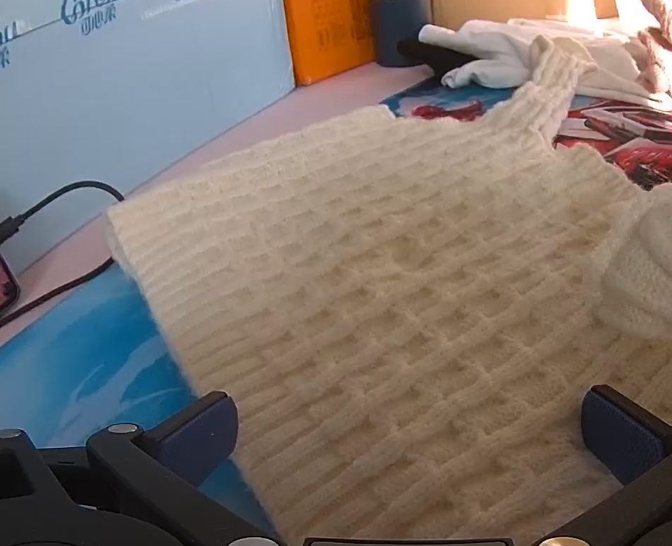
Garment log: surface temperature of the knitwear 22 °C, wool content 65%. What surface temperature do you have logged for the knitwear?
22 °C

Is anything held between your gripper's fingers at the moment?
No, my fingers are wide apart and nothing is gripped between them.

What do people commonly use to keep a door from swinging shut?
A doorstop

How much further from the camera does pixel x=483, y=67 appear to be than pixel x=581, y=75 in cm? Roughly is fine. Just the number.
7

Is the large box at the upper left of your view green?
No, that box is light blue.

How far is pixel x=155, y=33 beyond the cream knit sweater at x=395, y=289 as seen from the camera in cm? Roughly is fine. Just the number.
16

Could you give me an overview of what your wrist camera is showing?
A cream knitted garment with a textured pattern is spread out over a table with a colourful blue and red covering. Behind it are a large light blue box, an orange box and a pile of white and dark fabric, and a black cable lies on the left. The two dark fingers of my gripper are at the bottom of the view.

